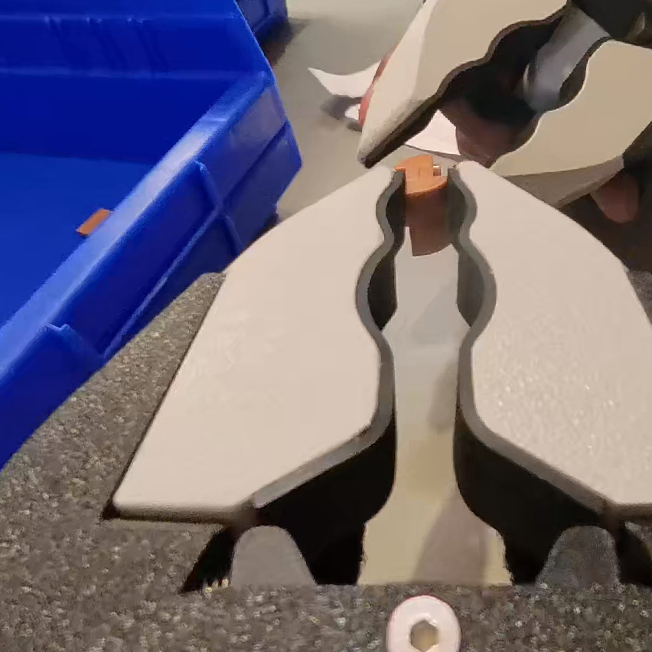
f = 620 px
### Depth of point 151,264 from the viewer? Measure in cm. A rough figure will do. Digits only.
22

### Am I right that point 590,27 is closer to the camera than point 618,410, or not?
No.

### From the camera, how far is point 284,378? Measure in cm. A rough figure will do. Digits only.
8

